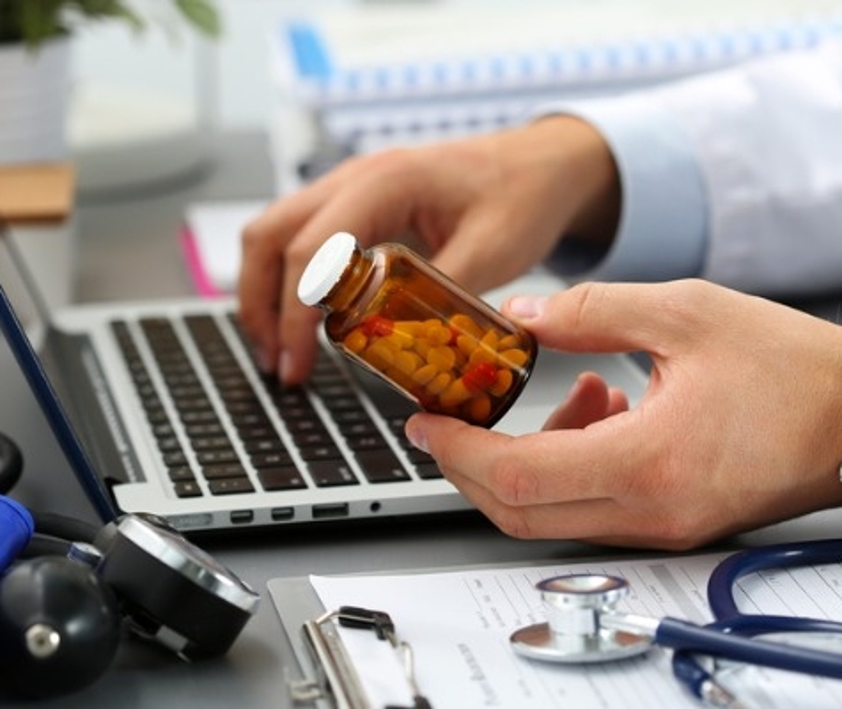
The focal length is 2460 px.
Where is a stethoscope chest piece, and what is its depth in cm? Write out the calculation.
Position in the image: (580, 623)
Edge pixels: (513, 633), (651, 637)
Apparent size = sqrt((651 - 513)^2 + (637 - 633)^2) = 138 px
Physical size ≈ 4.3 cm
Depth = focal length * physical size / apparent size = 2460 * 4.3 / 138 = 76.7 cm
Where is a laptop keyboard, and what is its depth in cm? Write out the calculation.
Position in the image: (250, 417)
Edge pixels: (133, 378), (438, 470)
Apparent size = sqrt((438 - 133)^2 + (470 - 378)^2) = 319 px
Physical size ≈ 12.8 cm
Depth = focal length * physical size / apparent size = 2460 * 12.8 / 319 = 98.7 cm
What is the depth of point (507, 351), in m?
0.87
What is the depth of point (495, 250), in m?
1.09
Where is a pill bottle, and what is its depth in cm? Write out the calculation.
Position in the image: (419, 328)
Edge pixels: (311, 261), (518, 394)
Apparent size = sqrt((518 - 311)^2 + (394 - 261)^2) = 246 px
Physical size ≈ 8.6 cm
Depth = focal length * physical size / apparent size = 2460 * 8.6 / 246 = 86.0 cm
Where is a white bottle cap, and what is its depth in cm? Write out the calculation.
Position in the image: (327, 268)
Edge pixels: (302, 302), (350, 234)
Apparent size = sqrt((350 - 302)^2 + (302 - 234)^2) = 83 px
Physical size ≈ 2.8 cm
Depth = focal length * physical size / apparent size = 2460 * 2.8 / 83 = 83.0 cm
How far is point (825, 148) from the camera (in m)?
1.19
